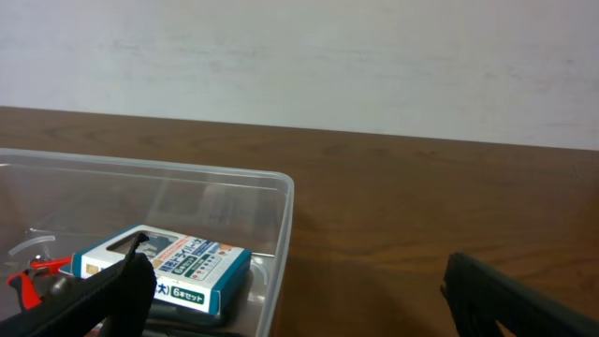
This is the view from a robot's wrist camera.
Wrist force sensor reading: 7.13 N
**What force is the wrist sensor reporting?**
The wrist sensor is reporting 7.13 N.

**Tell me the distance between the camera and the box at 178,267.**
roughly 0.249m

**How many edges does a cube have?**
A cube has 12 edges.

**Which has the lower depth value, the surface at 228,203 or the surface at 37,77?**
the surface at 228,203

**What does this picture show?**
A clear bin holding a blue and white package and some red and black items sits on a brown wood-look surface in front of a pale wall, with dark gripper fingers at the lower edges.

**Where along the depth axis is the surface at 506,64, counting from the camera?**
roughly 0.513m

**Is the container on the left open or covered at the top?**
Open at the top

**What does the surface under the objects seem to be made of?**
Brown wood or wood-look material

**How far from the surface at 506,64 is the box at 178,267?**
roughly 0.587m

